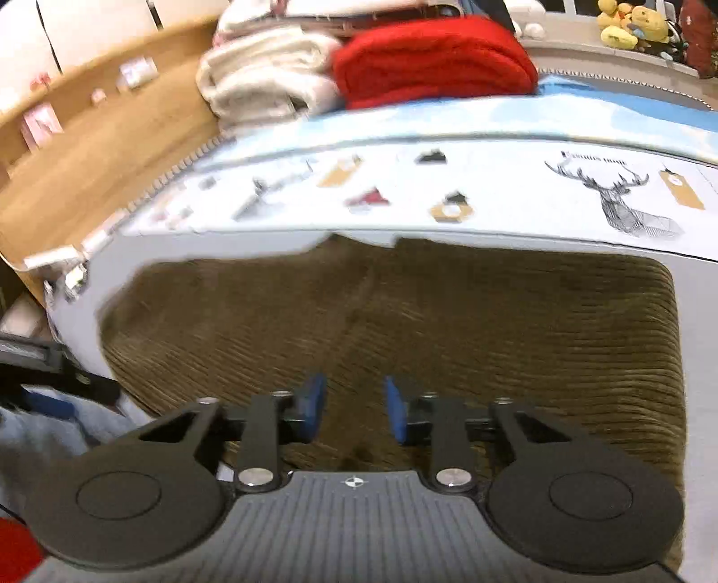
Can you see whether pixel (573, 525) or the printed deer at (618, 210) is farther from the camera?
The printed deer at (618, 210), I'd say.

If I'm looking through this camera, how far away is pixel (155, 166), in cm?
102.9cm or so.

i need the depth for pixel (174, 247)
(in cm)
Approximately 59.6cm.

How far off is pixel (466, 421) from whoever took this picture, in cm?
That's 8.0cm.

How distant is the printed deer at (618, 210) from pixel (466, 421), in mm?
It comes to 437mm.

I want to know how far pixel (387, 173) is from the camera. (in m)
I'd estimate 0.555m.

